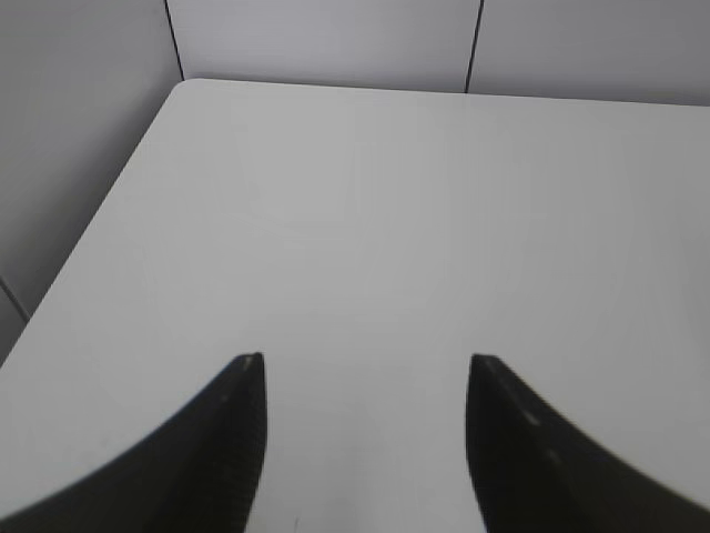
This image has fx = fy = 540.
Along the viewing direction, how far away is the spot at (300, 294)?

46 cm

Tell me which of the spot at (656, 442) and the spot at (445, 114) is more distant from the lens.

the spot at (445, 114)

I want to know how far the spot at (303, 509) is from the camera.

34 cm

